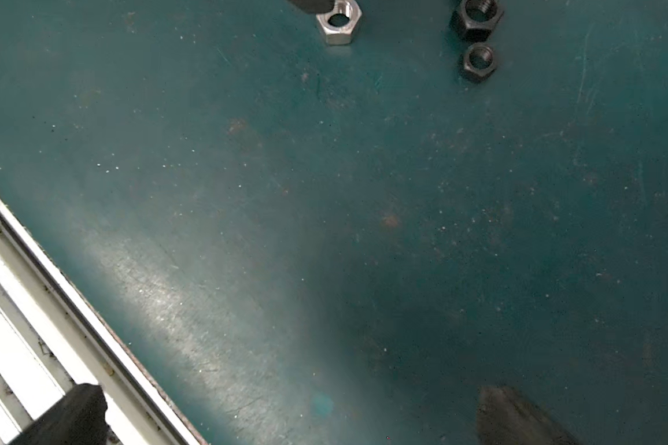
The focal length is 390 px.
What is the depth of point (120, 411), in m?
0.209
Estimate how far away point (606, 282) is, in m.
0.197
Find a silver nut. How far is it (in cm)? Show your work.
Position in the image: (332, 28)
Endpoints: (324, 38), (357, 4)
Apparent span = √((357 - 324)² + (38 - 4)²) = 47 px
Physical span ≈ 2.8 cm
Depth = focal length × physical span / apparent span = 390 × 2.8 / 47 = 23.2 cm
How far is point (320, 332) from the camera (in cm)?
20.8
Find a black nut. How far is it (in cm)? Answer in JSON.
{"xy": [475, 18], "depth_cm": 23.1}
